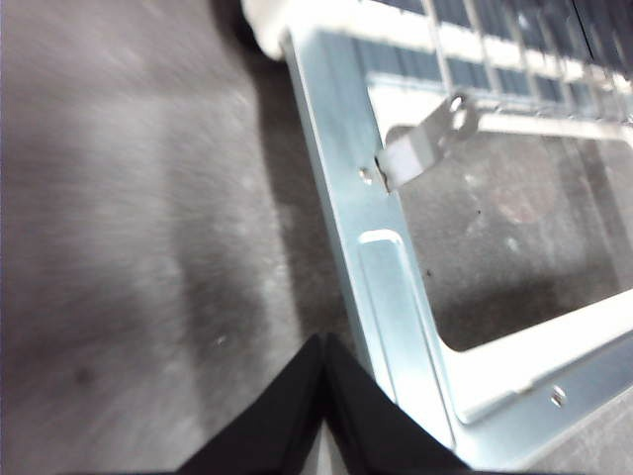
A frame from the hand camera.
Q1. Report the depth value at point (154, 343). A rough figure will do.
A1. 0.14 m

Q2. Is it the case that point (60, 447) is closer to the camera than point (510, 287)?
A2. Yes

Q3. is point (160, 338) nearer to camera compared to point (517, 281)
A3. Yes

